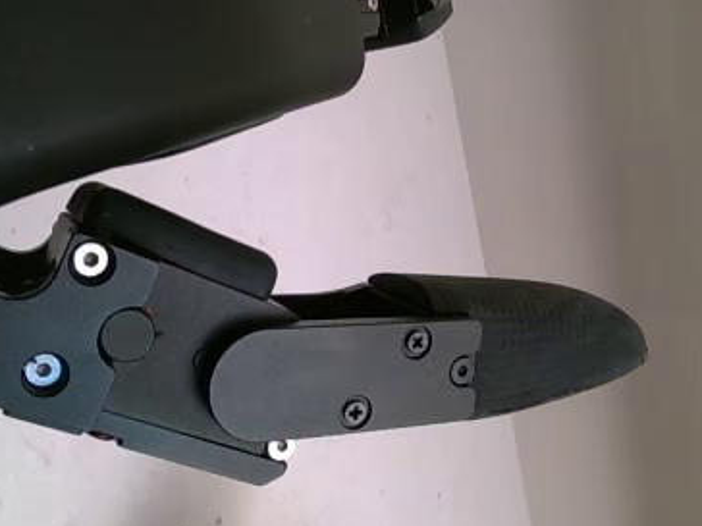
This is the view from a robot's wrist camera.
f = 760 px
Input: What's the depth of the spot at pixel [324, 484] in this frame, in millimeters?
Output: 355 mm
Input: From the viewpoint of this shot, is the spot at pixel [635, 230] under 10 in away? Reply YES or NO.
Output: NO
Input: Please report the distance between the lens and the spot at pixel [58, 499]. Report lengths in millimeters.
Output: 207 mm
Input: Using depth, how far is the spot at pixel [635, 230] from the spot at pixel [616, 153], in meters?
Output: 0.052 m
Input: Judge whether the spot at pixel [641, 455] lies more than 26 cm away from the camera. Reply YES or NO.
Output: YES
